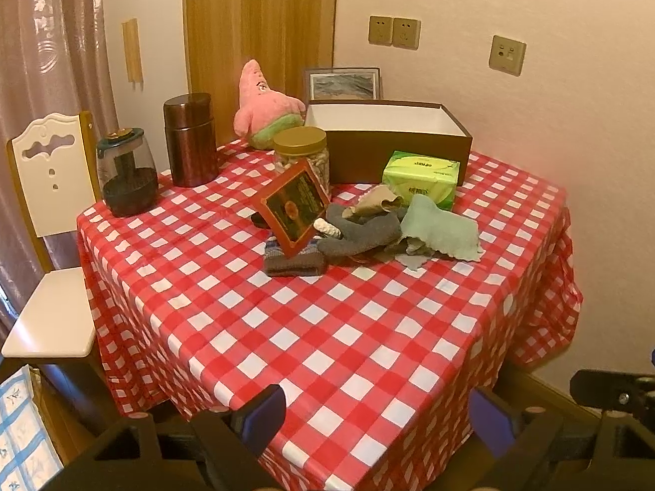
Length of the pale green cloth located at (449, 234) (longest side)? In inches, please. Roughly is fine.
around 5 in
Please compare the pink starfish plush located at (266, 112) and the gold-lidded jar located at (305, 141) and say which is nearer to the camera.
the gold-lidded jar
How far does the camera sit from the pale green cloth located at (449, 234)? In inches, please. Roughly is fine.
around 23 in
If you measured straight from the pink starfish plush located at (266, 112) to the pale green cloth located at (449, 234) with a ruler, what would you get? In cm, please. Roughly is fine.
around 55 cm
